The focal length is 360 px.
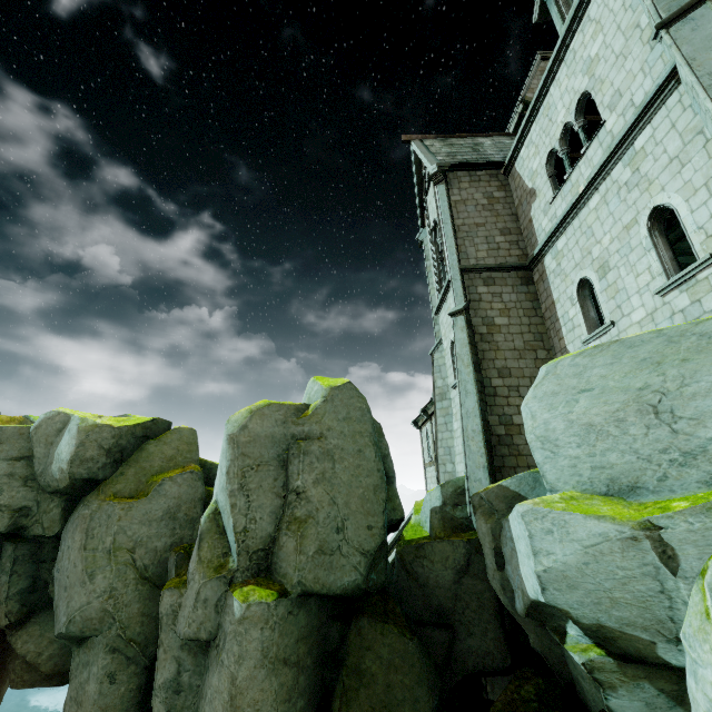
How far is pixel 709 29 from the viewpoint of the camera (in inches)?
276

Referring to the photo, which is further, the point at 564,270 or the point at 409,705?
the point at 564,270

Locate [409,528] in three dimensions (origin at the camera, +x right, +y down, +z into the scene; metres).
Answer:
(1.89, 6.06, 12.47)

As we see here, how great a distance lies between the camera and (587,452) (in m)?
6.65

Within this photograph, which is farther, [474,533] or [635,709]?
[474,533]

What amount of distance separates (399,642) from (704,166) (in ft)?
39.7

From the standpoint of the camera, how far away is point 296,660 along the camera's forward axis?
705 cm

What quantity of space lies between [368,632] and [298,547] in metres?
2.54

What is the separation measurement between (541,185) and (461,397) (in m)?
8.83

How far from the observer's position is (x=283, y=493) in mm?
8445

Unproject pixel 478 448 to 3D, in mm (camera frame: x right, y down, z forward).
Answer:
(4030, 3046, 11672)

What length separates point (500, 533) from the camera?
877 centimetres

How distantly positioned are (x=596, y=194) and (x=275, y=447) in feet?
38.8

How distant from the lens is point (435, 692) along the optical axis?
307 inches

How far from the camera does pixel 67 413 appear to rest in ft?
32.4

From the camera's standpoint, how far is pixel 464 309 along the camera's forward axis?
13719 millimetres

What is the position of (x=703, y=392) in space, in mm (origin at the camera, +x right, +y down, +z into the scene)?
(5665, 589, 5801)

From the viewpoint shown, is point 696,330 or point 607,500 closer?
point 607,500

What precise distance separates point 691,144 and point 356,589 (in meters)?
12.3

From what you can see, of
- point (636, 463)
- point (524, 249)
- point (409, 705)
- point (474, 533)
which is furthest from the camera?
point (524, 249)

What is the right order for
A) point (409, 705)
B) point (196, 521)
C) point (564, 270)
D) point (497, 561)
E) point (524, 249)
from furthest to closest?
1. point (524, 249)
2. point (564, 270)
3. point (196, 521)
4. point (497, 561)
5. point (409, 705)

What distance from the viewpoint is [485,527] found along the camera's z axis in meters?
9.19

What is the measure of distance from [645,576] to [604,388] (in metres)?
3.20
